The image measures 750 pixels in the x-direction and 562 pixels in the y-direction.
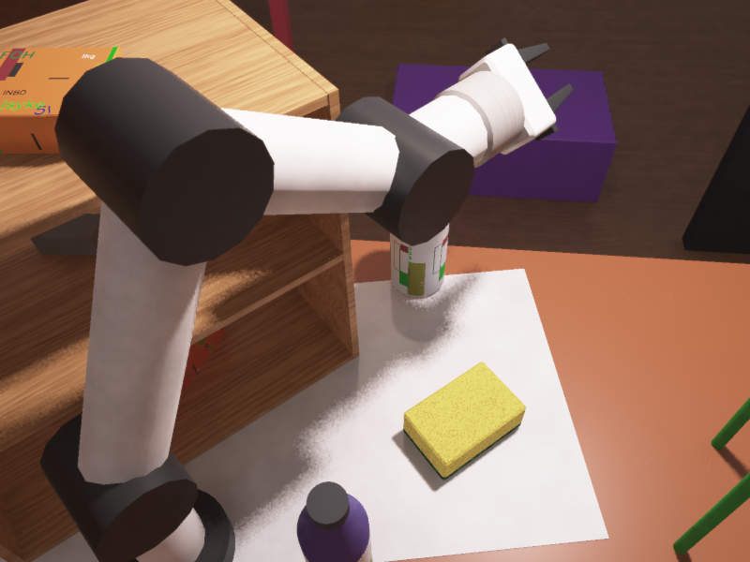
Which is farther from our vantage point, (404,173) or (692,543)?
(692,543)

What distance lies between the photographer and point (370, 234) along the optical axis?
193.7cm

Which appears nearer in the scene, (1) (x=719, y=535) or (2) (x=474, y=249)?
(1) (x=719, y=535)

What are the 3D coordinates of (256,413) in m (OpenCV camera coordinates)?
(-0.124, 0.139, 0.673)

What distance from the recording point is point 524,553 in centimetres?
58.7

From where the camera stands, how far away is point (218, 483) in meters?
0.635

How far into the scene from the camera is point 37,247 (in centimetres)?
58.6

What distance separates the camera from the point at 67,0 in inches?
113.99

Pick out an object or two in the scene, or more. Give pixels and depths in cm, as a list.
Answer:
- block (70, 237): 57.5 cm
- bottle (334, 526): 44.8 cm

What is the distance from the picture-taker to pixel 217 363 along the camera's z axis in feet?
2.339

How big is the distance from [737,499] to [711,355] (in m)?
0.268

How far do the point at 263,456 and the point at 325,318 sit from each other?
0.168 meters

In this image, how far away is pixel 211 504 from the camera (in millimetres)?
587

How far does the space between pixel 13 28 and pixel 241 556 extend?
494mm

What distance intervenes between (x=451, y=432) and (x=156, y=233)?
0.406m

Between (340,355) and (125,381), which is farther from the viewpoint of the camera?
(340,355)

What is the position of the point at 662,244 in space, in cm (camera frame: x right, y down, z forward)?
(84.2, -10.6, 188.3)

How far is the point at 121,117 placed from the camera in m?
0.296
